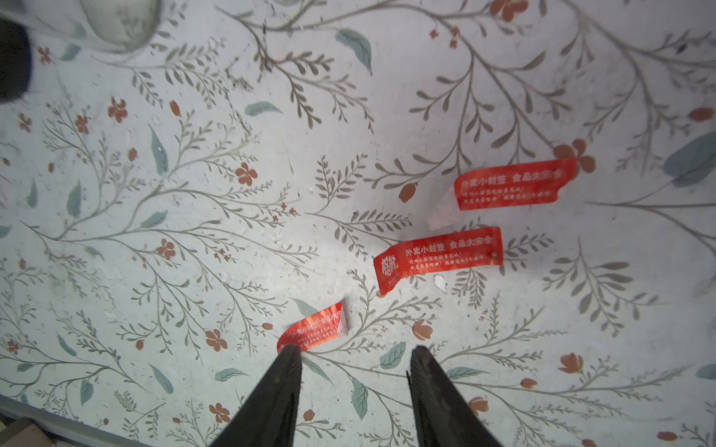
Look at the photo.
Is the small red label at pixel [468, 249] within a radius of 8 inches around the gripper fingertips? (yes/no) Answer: yes
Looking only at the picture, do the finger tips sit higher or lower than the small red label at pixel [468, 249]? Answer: lower
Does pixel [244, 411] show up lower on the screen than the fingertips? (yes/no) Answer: yes
